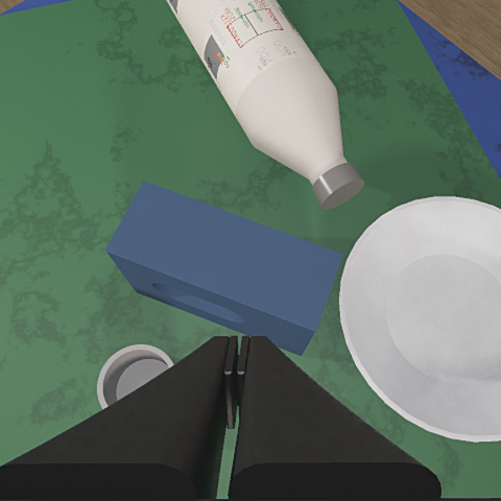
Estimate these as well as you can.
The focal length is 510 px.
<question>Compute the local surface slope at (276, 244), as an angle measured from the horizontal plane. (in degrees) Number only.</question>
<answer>0</answer>
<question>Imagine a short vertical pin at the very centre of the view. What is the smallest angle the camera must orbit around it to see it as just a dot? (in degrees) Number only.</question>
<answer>21</answer>
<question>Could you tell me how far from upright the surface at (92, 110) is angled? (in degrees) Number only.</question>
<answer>90</answer>
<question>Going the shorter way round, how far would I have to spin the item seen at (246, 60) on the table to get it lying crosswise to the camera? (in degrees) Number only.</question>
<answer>63</answer>
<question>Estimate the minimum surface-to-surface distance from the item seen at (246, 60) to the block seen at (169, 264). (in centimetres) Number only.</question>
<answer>4.3</answer>
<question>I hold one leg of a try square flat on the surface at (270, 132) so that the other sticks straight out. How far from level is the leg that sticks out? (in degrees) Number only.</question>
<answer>26</answer>
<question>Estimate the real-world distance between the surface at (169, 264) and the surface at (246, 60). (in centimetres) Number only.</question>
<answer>14.3</answer>
